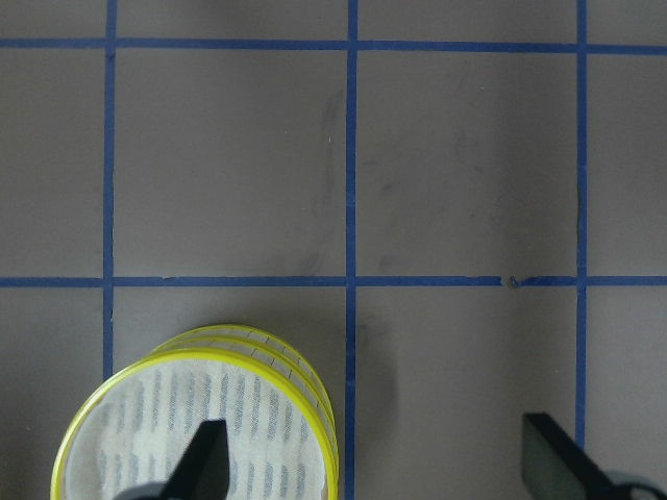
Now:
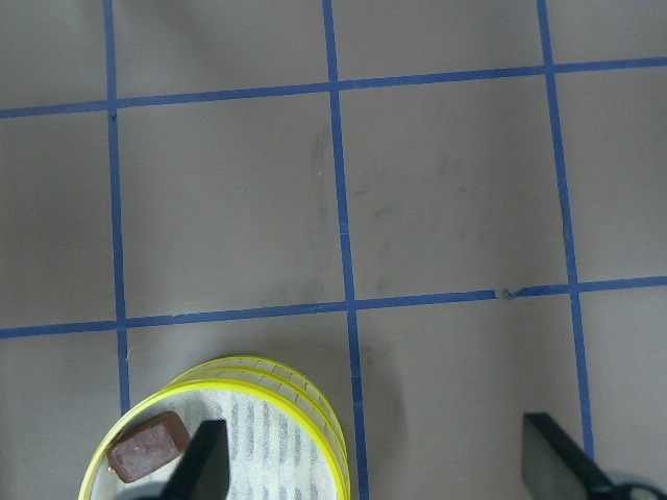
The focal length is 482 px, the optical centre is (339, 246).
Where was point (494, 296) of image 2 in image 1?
[500, 283]
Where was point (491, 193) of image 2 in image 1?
[508, 175]
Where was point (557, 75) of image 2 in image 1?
[588, 56]
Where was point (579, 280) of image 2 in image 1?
[589, 273]
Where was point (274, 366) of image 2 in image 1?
[267, 338]
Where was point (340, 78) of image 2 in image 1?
[359, 37]
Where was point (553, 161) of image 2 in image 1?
[576, 148]
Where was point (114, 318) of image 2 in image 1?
[100, 275]
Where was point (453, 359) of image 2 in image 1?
[452, 345]
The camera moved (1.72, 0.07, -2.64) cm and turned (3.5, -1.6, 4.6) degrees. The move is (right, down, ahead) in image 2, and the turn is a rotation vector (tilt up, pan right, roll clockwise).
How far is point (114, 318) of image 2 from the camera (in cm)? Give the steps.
Same point in image 1: (100, 275)
Lens distortion: small
Without the rotation = (100, 275) rotated by (-3.5, 1.6, -4.6) degrees = (119, 323)
Disparity in x = 119 - 114 = 5 px, too small to triangulate
Estimated depth ≈ 51.4 cm
